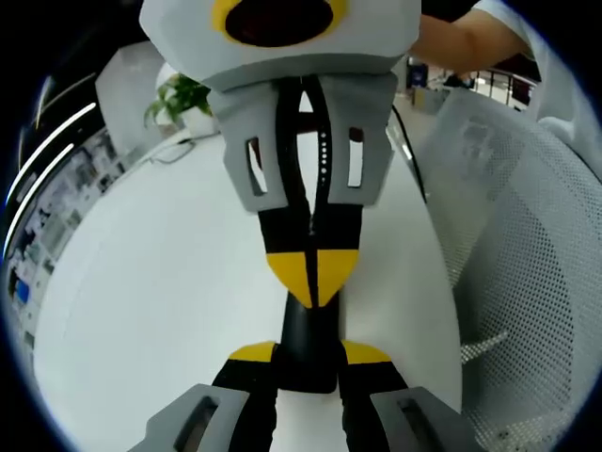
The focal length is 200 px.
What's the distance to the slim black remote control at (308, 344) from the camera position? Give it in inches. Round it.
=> That's 5 inches.
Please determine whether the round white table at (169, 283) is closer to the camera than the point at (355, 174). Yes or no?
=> yes
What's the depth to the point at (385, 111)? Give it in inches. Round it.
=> Close to 3 inches.
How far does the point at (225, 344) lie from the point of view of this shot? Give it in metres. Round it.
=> 0.13 metres from the camera.
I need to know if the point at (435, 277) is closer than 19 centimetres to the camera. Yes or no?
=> yes
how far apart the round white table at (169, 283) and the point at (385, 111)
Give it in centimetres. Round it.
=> My estimate is 23 centimetres.
